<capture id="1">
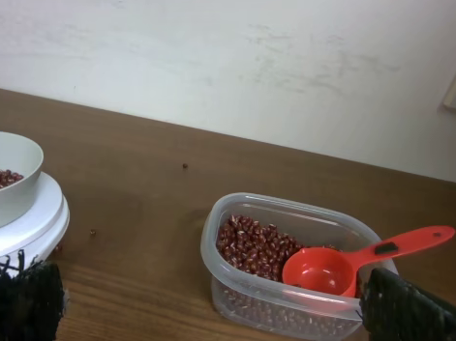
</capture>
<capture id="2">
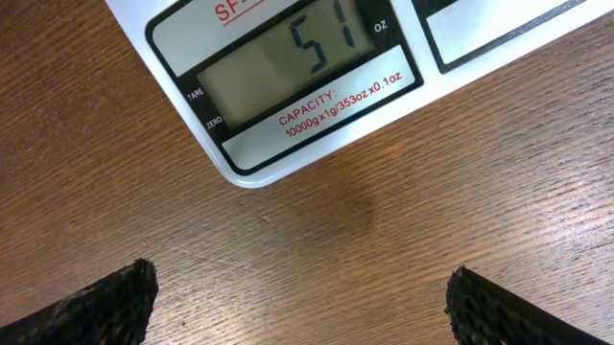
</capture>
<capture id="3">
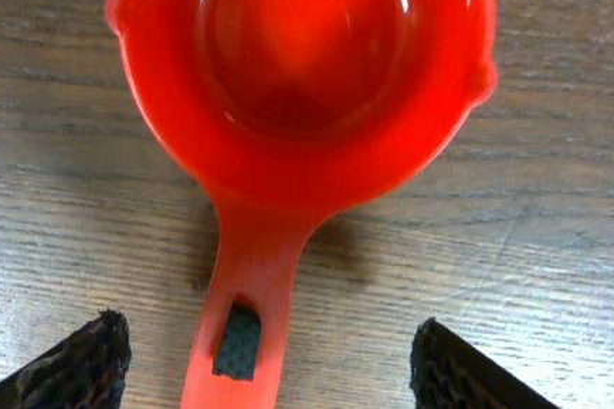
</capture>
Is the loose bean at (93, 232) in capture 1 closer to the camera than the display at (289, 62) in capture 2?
No.
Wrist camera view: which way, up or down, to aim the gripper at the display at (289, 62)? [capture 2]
up
